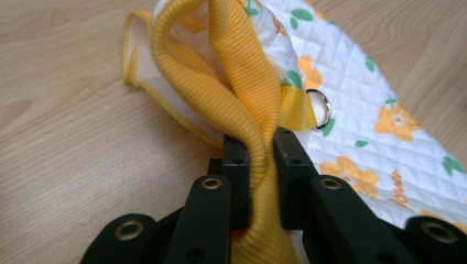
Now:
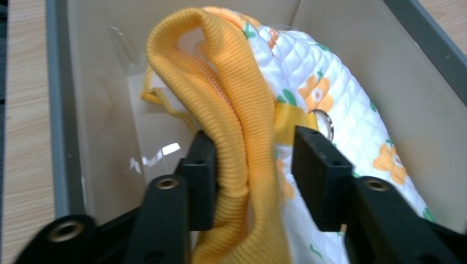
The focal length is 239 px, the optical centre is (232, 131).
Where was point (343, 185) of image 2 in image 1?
on the gripper
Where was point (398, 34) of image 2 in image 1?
out of view
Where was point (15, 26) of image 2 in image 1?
out of view
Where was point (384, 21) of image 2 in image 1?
out of view
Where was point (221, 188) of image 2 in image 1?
moved
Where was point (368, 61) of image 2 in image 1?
out of view
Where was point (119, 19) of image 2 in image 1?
out of view
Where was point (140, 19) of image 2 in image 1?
out of view
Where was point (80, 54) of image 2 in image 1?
out of view
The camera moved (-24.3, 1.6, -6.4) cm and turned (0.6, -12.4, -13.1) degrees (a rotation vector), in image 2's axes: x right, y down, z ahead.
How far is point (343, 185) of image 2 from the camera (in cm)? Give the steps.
Match in image 1: it moves with the camera, so can't triangulate
Depth by eye ≈ 7.3 cm
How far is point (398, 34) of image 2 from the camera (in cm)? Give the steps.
Match in image 1: out of view, so can't triangulate
Depth by eye ≈ 14.6 cm
